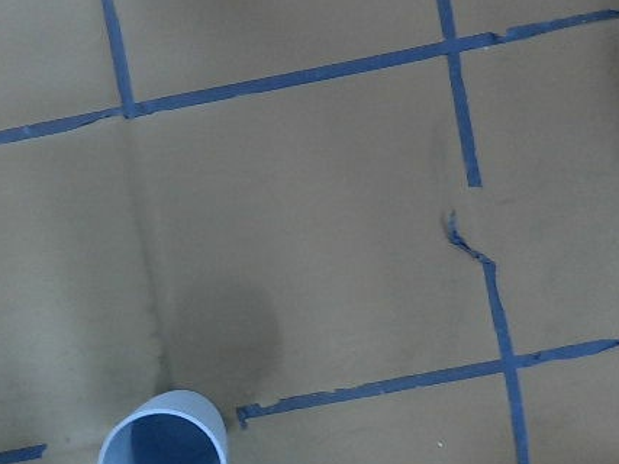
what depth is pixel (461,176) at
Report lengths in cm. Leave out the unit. 50.6
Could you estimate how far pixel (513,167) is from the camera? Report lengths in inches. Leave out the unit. 20.0
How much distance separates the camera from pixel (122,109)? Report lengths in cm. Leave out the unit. 49.7
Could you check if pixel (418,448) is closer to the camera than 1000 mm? yes
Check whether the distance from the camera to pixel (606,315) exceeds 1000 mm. no
